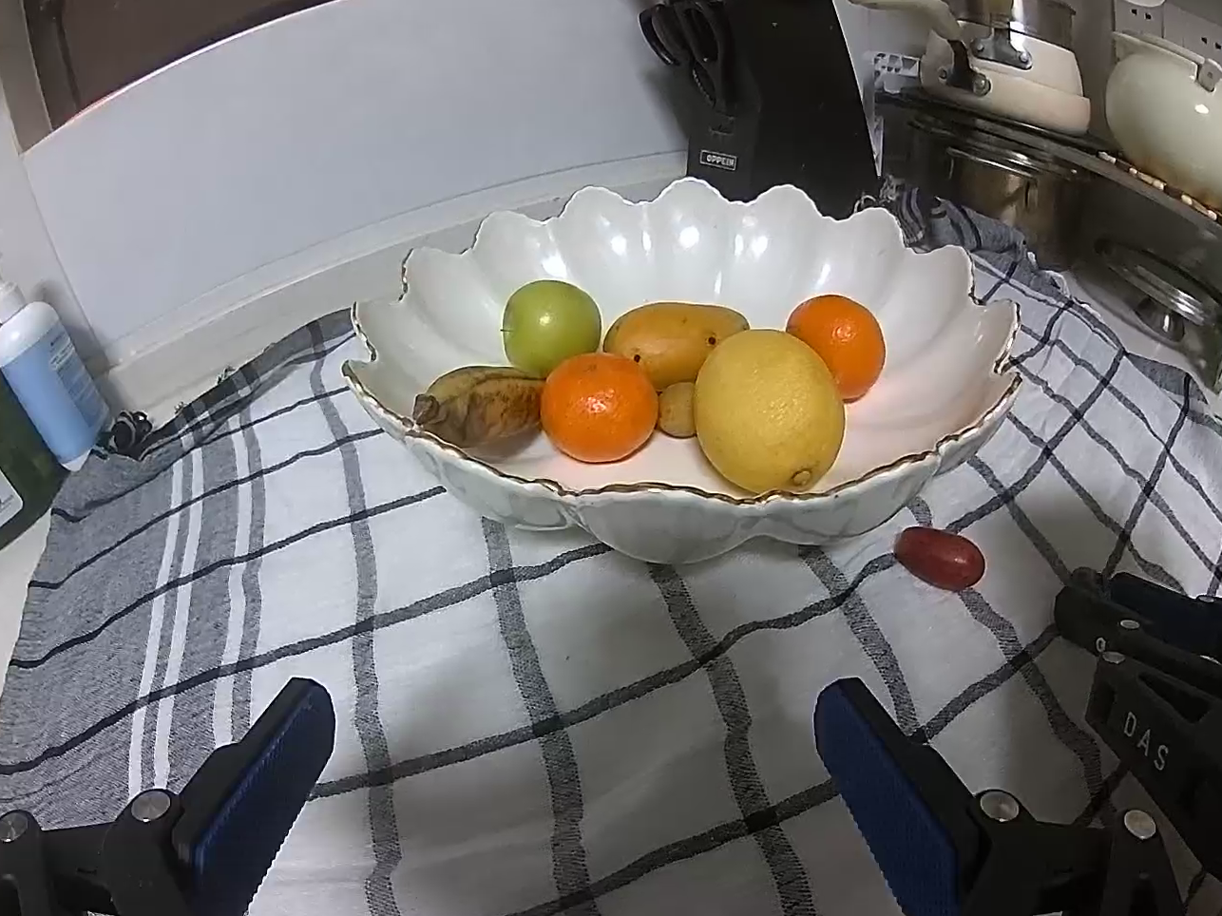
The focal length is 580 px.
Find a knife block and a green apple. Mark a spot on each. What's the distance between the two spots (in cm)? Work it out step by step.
Knife block: pixel (771, 80), depth ≈ 30.6 cm
Green apple: pixel (552, 327), depth ≈ 25.4 cm
Difference across the image ≈ 26.3 cm
Depth difference = 30.6 - 25.4 = 5.2 cm
Total distance = sqrt(difference across the image^2 + depth difference^2) = sqrt(26.3^2 + 5.2^2) = 26.8 cm
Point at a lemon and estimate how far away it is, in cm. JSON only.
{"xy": [768, 410], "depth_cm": 17.7}
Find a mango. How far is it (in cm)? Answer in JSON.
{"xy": [673, 340], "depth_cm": 23.9}
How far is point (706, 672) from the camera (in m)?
0.171
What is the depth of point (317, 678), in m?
0.187
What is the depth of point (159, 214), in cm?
30.9
